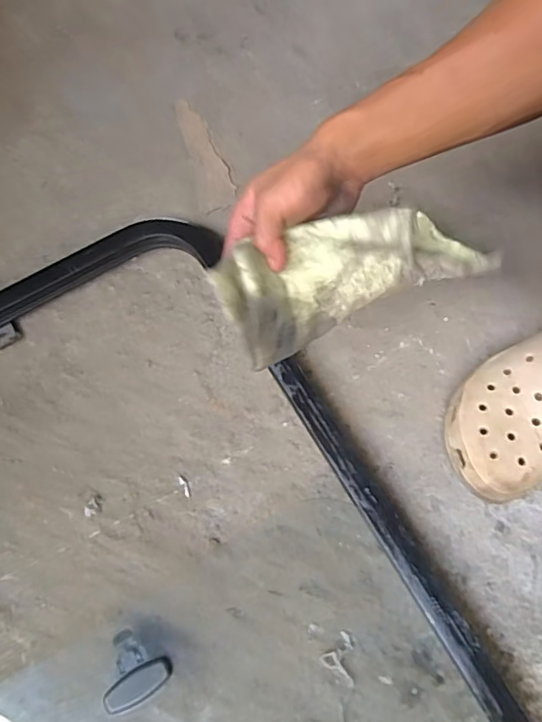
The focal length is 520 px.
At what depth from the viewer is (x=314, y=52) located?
2.193ft

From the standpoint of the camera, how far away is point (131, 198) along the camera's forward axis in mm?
600

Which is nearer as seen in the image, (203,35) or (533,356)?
(533,356)

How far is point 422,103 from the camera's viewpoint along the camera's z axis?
1.082ft

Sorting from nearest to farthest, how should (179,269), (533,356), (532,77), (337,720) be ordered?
(532,77), (337,720), (533,356), (179,269)

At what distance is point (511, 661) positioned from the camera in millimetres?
418

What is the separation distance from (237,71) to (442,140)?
417mm

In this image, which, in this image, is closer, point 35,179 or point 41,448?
point 41,448

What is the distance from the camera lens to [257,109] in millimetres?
640

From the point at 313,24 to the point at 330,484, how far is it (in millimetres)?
598

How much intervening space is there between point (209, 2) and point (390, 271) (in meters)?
0.550

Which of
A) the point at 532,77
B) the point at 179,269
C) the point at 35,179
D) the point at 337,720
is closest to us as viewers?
the point at 532,77

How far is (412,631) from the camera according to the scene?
0.427 metres

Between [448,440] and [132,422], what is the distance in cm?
29.4

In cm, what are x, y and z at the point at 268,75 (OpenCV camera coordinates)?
(-0.4, -36.2, 65.7)

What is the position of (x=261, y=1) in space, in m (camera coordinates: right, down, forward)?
(-0.013, -0.486, 0.698)

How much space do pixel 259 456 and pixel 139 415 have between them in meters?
0.124

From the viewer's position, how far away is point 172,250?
0.570m

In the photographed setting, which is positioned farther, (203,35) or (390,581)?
(203,35)

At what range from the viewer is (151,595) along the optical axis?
44.9 centimetres

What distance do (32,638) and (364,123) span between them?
48.0 centimetres

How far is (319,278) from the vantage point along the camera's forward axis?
38.3 cm

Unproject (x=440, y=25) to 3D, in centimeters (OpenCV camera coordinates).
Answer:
(21.7, -43.0, 65.8)
